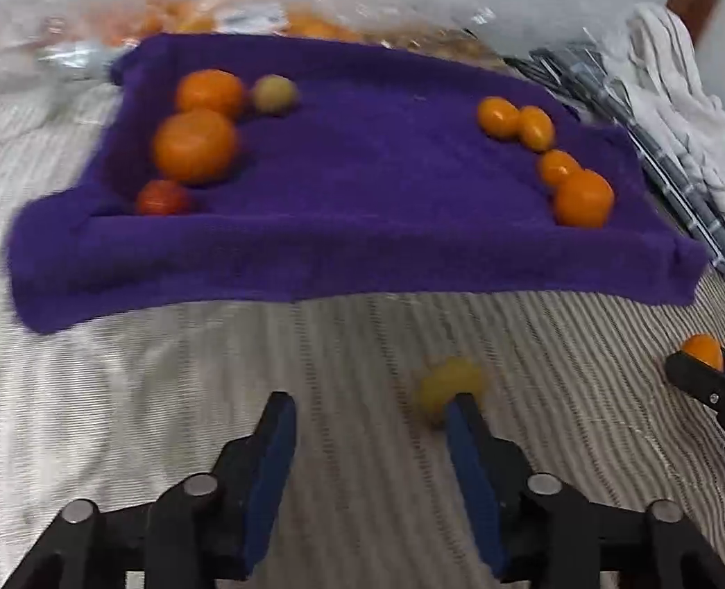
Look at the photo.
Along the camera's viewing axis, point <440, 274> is 0.184 m out.
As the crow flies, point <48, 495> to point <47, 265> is 0.080 m.
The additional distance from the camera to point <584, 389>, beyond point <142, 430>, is 0.053 m.
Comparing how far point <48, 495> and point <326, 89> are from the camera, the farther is point <326, 89>.
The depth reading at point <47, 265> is 0.121 m.
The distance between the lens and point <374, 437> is 0.146 m.
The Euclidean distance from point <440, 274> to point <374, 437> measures 0.076 m.
